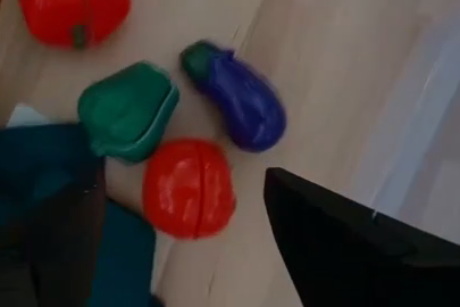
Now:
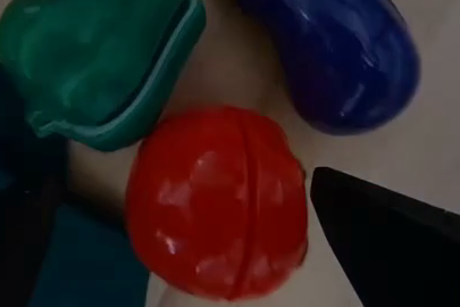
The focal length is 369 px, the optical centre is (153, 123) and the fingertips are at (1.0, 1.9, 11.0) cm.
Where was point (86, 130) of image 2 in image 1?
[121, 148]
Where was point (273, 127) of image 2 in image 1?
[215, 148]
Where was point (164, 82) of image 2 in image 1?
[161, 125]
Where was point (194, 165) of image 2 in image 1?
[175, 166]
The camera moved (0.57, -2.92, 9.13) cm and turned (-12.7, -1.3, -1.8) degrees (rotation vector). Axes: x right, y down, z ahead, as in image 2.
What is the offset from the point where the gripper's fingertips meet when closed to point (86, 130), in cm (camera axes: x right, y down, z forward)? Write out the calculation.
In image 1: (121, 148)
Lens distortion: small
Corrected for the turn = (121, 148) rotated by (12.7, 1.3, 1.8) degrees = (130, 65)
Shift in y = 65 - 130 = -65 px
Pixels from centre = 65 - 123 = -58 px
Depth = (focal length × move down - pixels from centre × move ahead) / shift = (369 × (-2.92) - (-58) × 9.13) / (-65) = (-1077.48 - (-529.54)) / (-65) = -547.94 / (-65) = 8.4 cm
Right of the camera = (x - centre x) × depth / focal length = (86 - 153) × 8.4 / 369 = -1.5 cm
Down from the camera = (y - centre y) × depth / focal length = (130 - 123) × 8.4 / 369 = 0.2 cm
Offset = (right, down, depth) - fingertips = (-1.5, 0.2, 8.4) - (1.0, 1.9, 11.0) = (-2.5, -1.7, -2.6) cm
Is that point where the fingertips would close? no
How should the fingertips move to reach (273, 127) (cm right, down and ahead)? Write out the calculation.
In image 1: (215, 148)
Lens distortion: small
Corrected for the turn = (215, 148) rotated by (12.7, 1.3, 1.8) degrees = (225, 68)
Shift in y = 68 - 127 = -59 px
Pixels from centre = 68 - 123 = -55 px
Depth = (focal length × move down - pixels from centre × move ahead) / shift = (369 × (-2.92) - (-55) × 9.13) / (-59) = (-1077.48 - (-502.15)) / (-59) = -575.33 / (-59) = 9.8 cm
Right of the camera = (x - centre x) × depth / focal length = (273 - 153) × 9.8 / 369 = 3.2 cm
Down from the camera = (y - centre y) × depth / focal length = (127 - 123) × 9.8 / 369 = 0.1 cm
Offset = (right, down, depth) - fingertips = (3.2, 0.1, 9.8) - (1.0, 1.9, 11.0) = (2.2, -1.8, -1.2) cm
Is that point where the fingertips would close? no
